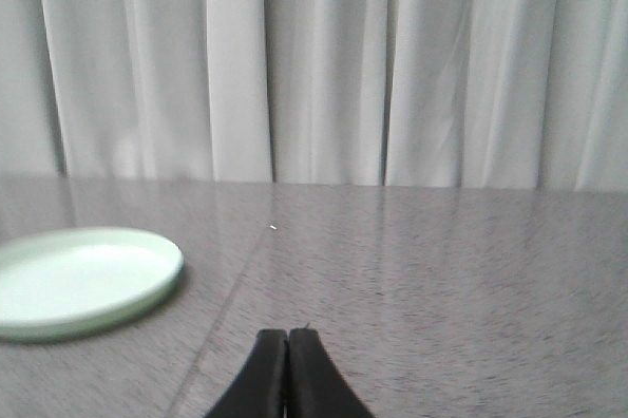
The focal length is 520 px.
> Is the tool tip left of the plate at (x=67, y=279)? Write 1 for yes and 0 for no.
0
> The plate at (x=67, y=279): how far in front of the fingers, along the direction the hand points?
The plate at (x=67, y=279): 288 mm.
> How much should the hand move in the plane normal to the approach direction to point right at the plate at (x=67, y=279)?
Move the gripper 179 mm left and 117 mm down.
